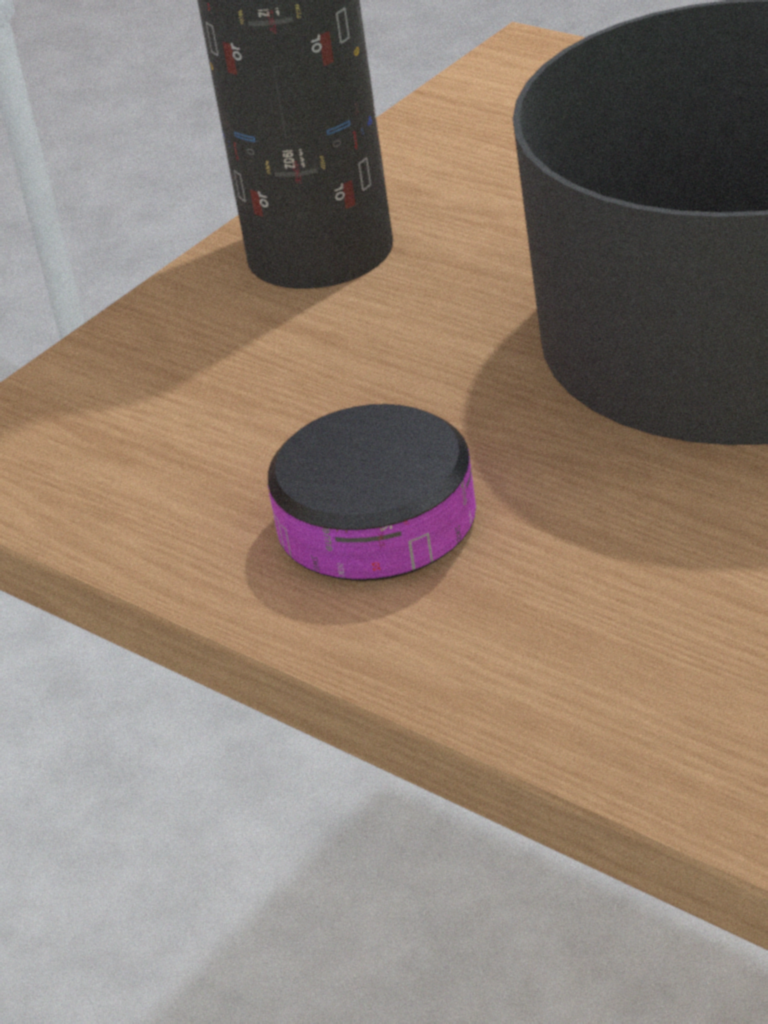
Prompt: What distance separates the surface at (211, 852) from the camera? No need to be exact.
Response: approx. 166 centimetres

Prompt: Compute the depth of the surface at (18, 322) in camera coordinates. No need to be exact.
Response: approx. 233 centimetres

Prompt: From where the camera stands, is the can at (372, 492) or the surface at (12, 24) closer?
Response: the can at (372, 492)

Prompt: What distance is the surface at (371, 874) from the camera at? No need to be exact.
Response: approx. 162 centimetres

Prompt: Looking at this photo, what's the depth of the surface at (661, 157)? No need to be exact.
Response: approx. 104 centimetres

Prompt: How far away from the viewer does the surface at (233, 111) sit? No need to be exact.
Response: approx. 102 centimetres

